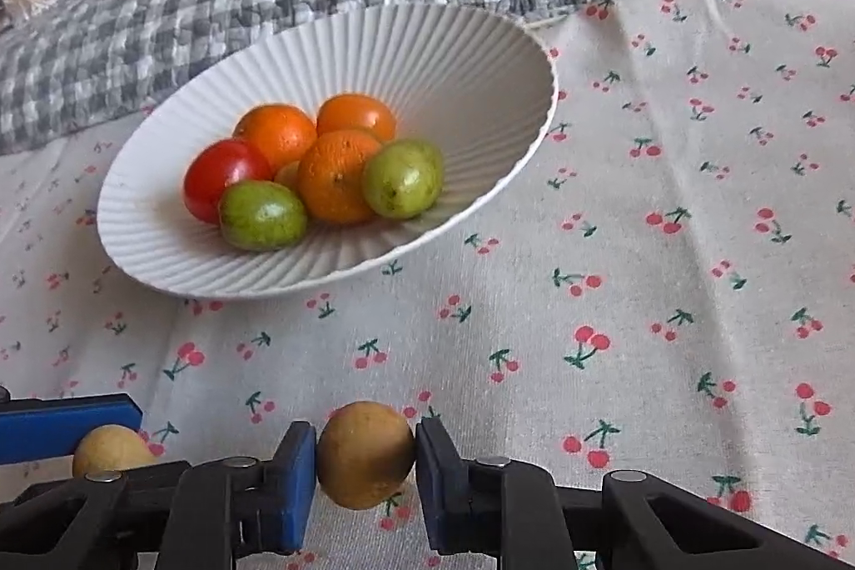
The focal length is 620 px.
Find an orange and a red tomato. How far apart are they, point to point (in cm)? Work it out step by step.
Orange: at (332, 166), depth ≈ 22.8 cm
Red tomato: at (226, 162), depth ≈ 24.8 cm
Offset across the image ≈ 4.6 cm
Depth offset = 24.8 - 22.8 = 2.0 cm
Total distance = sqrt(offset across the image^2 + depth offset^2) = sqrt(4.6^2 + 2.0^2) = 5.0 cm
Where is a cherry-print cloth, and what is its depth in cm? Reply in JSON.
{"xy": [753, 275], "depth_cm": 19.0}
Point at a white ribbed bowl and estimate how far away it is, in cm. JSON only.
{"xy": [466, 83], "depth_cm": 27.8}
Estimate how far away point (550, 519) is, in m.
0.08
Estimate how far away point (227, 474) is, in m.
0.09
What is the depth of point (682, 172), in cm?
23.4
